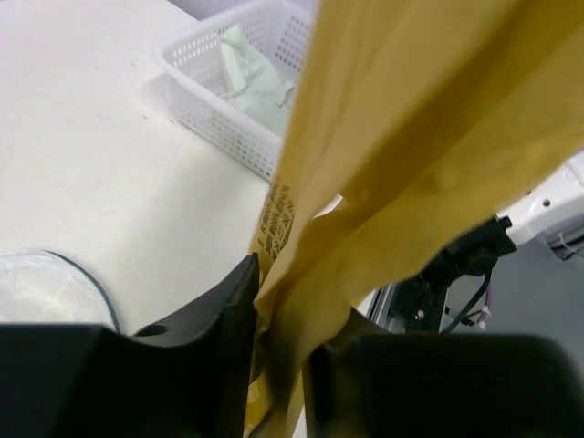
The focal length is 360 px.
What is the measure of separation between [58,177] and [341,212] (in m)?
0.42

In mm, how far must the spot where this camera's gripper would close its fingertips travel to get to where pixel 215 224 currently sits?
307

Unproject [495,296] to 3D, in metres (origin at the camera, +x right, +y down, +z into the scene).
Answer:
(0.324, 0.118, 0.559)

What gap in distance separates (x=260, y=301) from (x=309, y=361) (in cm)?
2.8

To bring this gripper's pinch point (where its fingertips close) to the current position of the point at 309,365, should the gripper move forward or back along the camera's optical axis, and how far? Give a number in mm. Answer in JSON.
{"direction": "back", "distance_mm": 59}

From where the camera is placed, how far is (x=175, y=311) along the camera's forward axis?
0.09 m

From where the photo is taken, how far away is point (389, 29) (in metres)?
0.07

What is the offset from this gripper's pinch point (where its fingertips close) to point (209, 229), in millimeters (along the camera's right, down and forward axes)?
(-93, -8, 288)

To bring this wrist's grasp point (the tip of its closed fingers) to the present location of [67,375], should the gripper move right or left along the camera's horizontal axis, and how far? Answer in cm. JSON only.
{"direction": "left", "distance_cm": 1.9}

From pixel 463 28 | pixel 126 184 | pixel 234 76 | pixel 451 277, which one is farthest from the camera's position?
pixel 234 76

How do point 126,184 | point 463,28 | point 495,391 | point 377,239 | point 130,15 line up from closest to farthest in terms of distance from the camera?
point 495,391 < point 463,28 < point 377,239 < point 126,184 < point 130,15

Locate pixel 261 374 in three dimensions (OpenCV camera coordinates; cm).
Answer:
(-1.0, 5.5, 12.7)

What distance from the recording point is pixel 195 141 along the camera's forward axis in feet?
1.68

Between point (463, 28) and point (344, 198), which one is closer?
point (463, 28)

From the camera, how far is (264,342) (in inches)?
4.82

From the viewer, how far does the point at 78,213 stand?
1.274 feet

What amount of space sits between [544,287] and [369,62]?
70.3 centimetres

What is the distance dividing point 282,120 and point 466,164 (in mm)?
517

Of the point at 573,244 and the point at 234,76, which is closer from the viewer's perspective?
the point at 234,76

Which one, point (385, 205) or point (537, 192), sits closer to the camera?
point (385, 205)

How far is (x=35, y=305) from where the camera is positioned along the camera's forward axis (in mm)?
324

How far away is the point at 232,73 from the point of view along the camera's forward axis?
542 mm

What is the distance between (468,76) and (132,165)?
0.45 m

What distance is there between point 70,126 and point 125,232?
0.562ft

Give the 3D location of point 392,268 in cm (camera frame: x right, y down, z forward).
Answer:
(2.4, 1.1, 8.2)

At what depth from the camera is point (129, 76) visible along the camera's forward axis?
537mm

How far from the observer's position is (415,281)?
0.49 m
